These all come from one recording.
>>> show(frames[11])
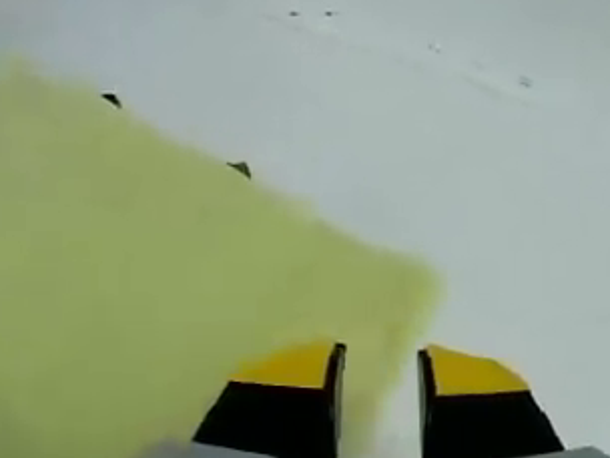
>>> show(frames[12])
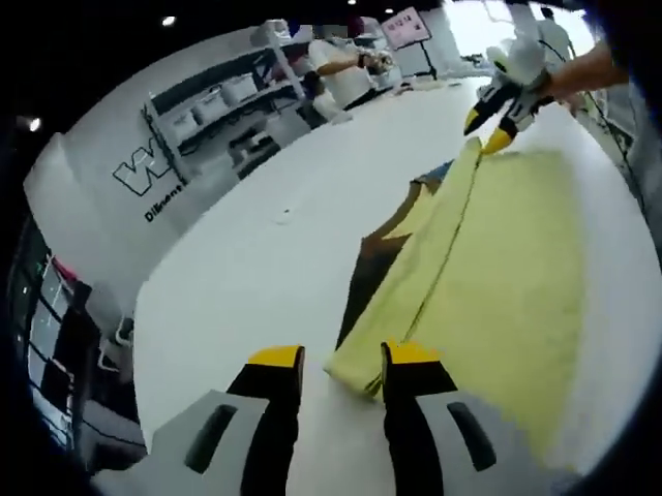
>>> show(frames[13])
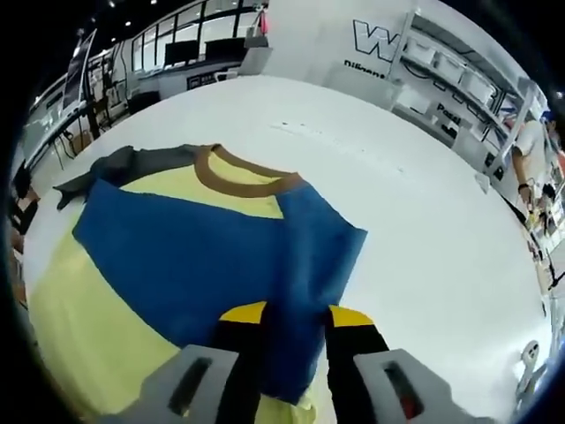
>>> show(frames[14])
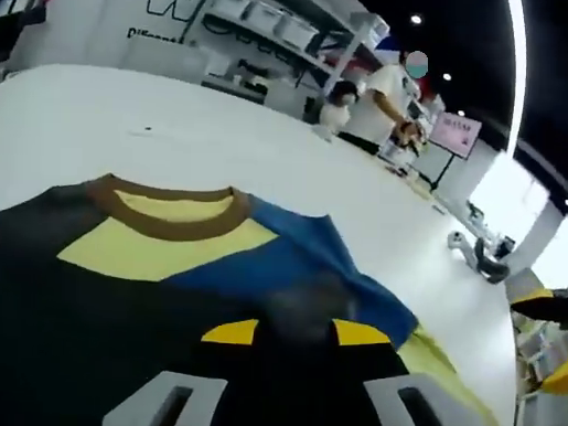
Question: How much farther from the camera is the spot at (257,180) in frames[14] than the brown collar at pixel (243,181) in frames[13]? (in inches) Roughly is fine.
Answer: 4 in

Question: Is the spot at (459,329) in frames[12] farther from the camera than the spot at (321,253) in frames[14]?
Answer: No

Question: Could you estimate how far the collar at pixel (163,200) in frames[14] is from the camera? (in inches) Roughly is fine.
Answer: About 7 in

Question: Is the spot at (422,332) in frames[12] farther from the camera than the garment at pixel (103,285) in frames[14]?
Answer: Yes

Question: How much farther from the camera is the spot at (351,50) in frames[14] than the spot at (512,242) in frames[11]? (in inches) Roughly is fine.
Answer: 73 in

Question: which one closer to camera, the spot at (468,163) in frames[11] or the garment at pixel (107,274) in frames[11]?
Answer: The garment at pixel (107,274) in frames[11]

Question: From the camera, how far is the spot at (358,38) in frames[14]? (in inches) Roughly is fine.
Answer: About 78 in

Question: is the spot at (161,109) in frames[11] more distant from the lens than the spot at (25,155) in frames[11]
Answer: Yes

